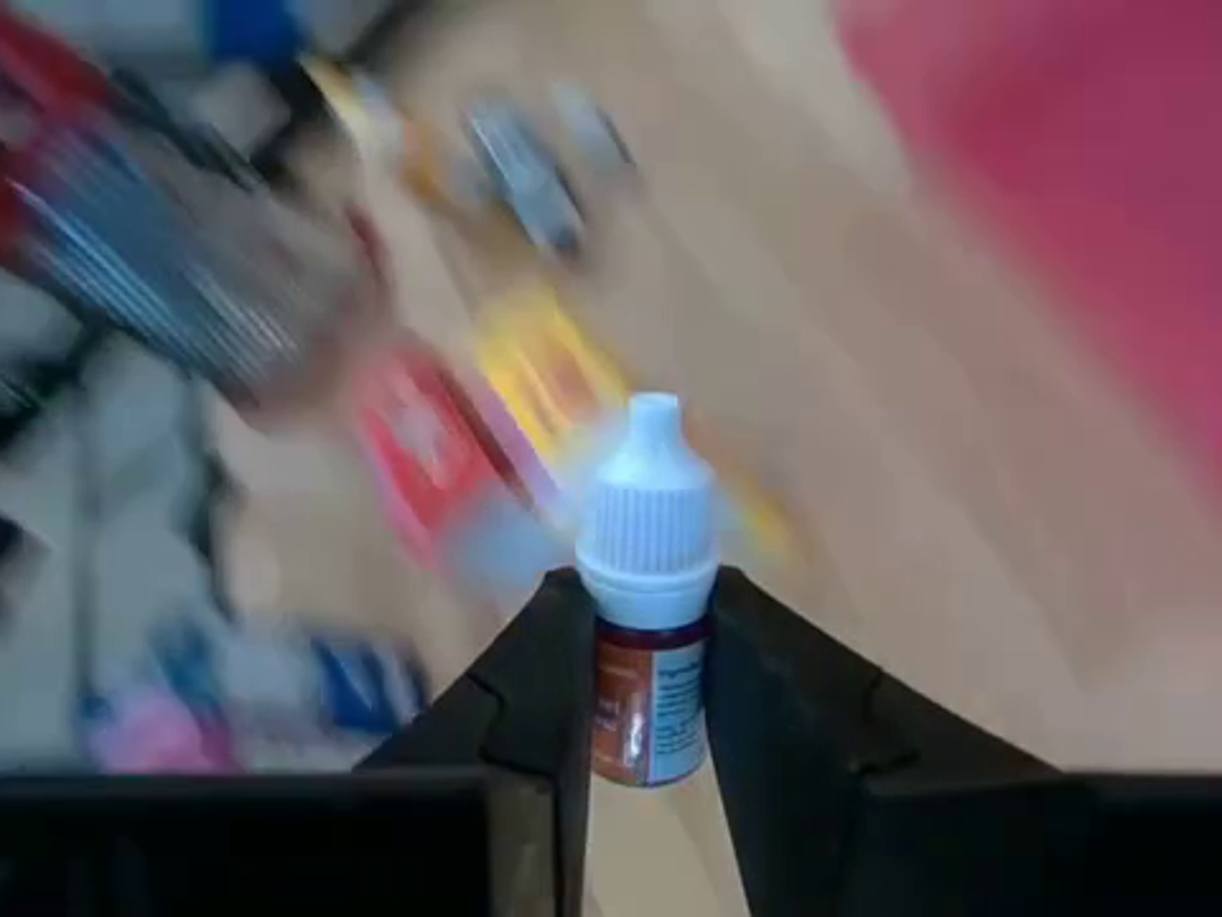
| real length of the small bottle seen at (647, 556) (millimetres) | 49 |
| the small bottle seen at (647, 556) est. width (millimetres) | 14 |
